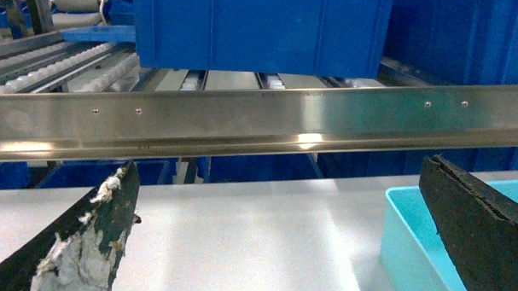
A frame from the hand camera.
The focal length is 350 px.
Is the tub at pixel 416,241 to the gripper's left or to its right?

Pretty sure it's right.

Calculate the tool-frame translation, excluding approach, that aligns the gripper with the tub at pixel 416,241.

You'd move 6.0 in right and 8.9 in down.

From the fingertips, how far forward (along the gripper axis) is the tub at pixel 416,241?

The tub at pixel 416,241 is 5.6 in ahead.

